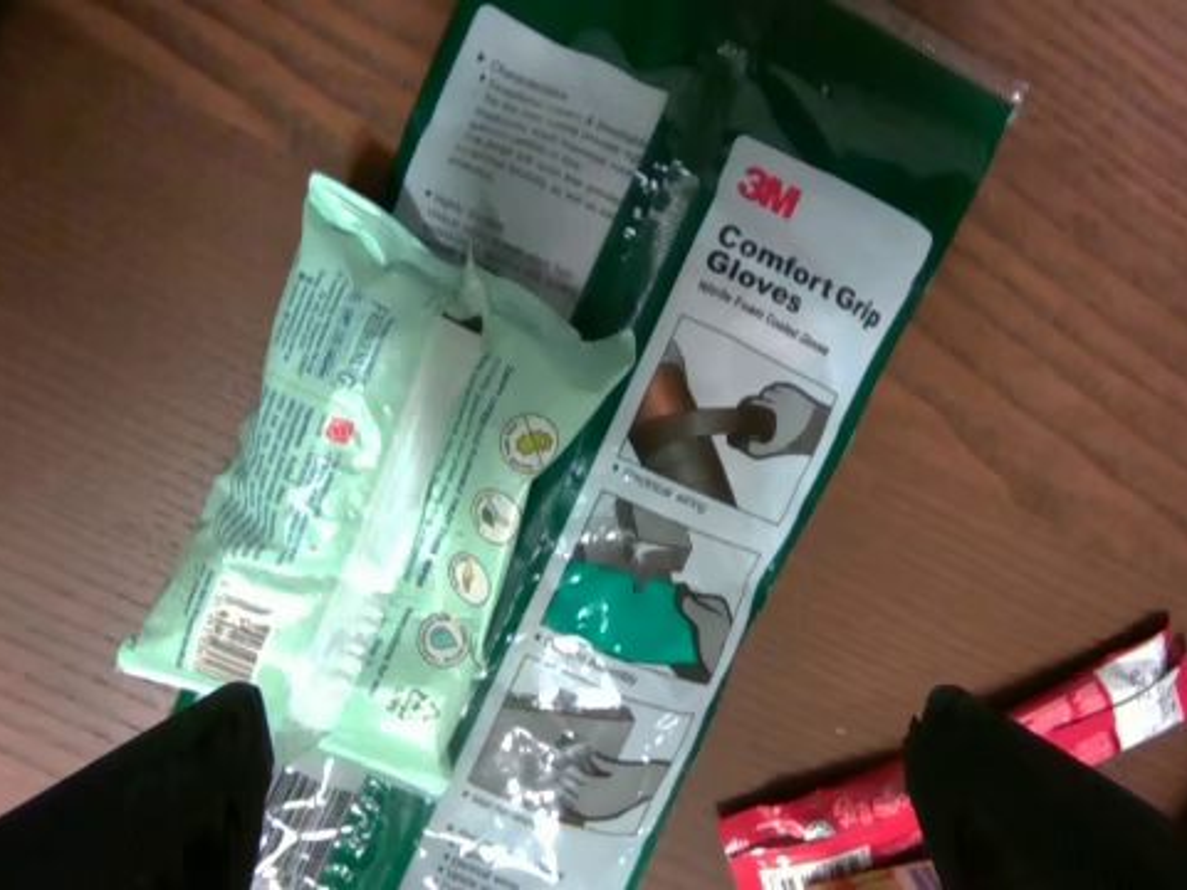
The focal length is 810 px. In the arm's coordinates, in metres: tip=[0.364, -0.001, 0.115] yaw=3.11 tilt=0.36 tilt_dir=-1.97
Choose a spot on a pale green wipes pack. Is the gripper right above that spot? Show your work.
Pale green wipes pack: pixel (367, 503)
Going straight down, the gripper lands at: (522, 528)
Error right in the picture ≈ -0.035 m
Error up in the picture ≈ 0.011 m
Picture right, in the arm's axes = (cos(yaw), sin(yaw)) = (cos(3.11), sin(3.11)) = (-1.000, 0.032)
Picture up, in the arm's axes = (-sin(yaw), cos(yaw)) = (-0.032, -1.000)
Move = error right * picture right + error up * picture up = -0.035 * (-1.000, 0.032) + 0.011 * (-0.032, -1.000) = (0.035, -0.012) m
Target = tip + move = (0.364, -0.001) + (0.035, -0.012) = (0.399, -0.013) m
Length of the move = sqrt(0.035^2 + (-0.012)^2) = 0.037 m
Lined up (within 0.02 m)? 0.037 >= 0.02, so no
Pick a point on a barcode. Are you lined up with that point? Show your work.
Barcode: pixel (236, 631)
Going straight down, the gripper lands at: (522, 528)
Error right in the picture ≈ -0.065 m
Error up in the picture ≈ -0.020 m
Picture right, in the arm's axes = (cos(yaw), sin(yaw)) = (cos(3.11), sin(3.11)) = (-1.000, 0.032)
Picture up, in the arm's axes = (-sin(yaw), cos(yaw)) = (-0.032, -1.000)
Move = error right * picture right + error up * picture up = -0.065 * (-1.000, 0.032) + (-0.020) * (-0.032, -1.000) = (0.066, 0.018) m
Target = tip + move = (0.364, -0.001) + (0.066, 0.018) = (0.430, 0.017) m
Length of the move = sqrt(0.066^2 + 0.018^2) = 0.068 m
Lined up (within 0.02 m)? 0.068 >= 0.02, so no
